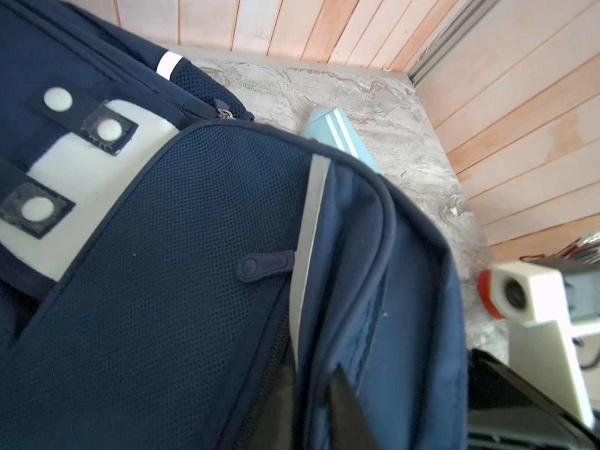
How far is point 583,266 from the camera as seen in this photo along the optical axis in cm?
13.8

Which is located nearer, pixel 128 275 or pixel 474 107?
pixel 128 275

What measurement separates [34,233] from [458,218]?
61.1 cm

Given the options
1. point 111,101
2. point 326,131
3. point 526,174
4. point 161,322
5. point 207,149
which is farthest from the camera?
point 526,174

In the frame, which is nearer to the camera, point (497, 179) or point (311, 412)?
point (311, 412)

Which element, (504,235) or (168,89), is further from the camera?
(504,235)

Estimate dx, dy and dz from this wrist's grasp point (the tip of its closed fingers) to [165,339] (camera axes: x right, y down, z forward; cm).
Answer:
(-6.9, 0.0, 3.4)

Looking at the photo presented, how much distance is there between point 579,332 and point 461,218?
1.420ft

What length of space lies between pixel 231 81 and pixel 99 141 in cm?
23.7

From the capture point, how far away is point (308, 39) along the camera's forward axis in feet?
1.50

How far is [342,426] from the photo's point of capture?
2.44 inches

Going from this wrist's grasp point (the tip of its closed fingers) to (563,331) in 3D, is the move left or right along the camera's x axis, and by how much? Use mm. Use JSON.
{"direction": "right", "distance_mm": 150}

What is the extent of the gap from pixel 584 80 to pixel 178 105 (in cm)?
65.9

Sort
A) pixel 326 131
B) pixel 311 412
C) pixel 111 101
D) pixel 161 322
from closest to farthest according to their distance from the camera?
pixel 311 412, pixel 161 322, pixel 111 101, pixel 326 131

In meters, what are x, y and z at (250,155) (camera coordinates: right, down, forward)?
(-0.031, -0.041, 0.161)

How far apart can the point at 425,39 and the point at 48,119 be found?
680 mm

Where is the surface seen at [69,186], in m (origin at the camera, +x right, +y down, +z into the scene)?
(-0.151, -0.024, 0.173)

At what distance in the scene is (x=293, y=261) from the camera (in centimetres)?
13.1

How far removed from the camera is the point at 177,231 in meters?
0.15

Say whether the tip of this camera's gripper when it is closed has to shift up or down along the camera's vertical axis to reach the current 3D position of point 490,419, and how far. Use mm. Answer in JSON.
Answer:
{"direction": "down", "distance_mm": 45}

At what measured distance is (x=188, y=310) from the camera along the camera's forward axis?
0.13 m

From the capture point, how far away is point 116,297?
13.5 cm

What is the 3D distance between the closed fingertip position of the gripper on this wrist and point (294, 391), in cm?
1.3

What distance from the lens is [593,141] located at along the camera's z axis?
43.7 centimetres

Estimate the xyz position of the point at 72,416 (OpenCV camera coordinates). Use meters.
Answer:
(-0.104, 0.082, 0.117)

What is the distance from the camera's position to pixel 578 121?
447 millimetres

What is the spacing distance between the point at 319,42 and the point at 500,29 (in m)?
0.38
